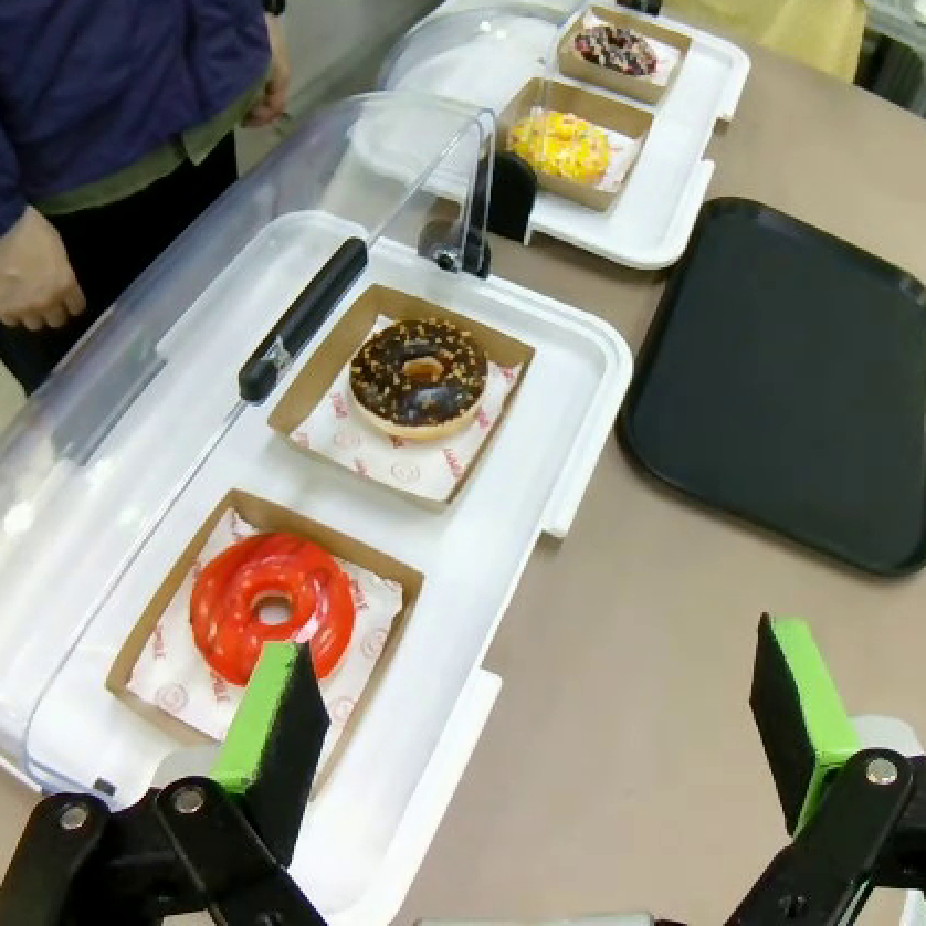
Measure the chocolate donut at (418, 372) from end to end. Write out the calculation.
Real size ≈ 9.1 cm
Endpoints: (350, 379), (485, 379)
Size in the image = 485 - 350 = 135 px
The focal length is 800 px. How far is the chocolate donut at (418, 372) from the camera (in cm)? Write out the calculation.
Distance = focal length * real size / size in the image = 800 * 9.1 / 135 = 53.9 cm
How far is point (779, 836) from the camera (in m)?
0.410
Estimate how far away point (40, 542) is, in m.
0.447
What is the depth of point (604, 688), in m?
0.453
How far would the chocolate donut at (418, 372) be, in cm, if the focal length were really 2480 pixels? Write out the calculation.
Distance = focal length * real size / size in the image = 2480 * 9.1 / 135 = 167.2 cm
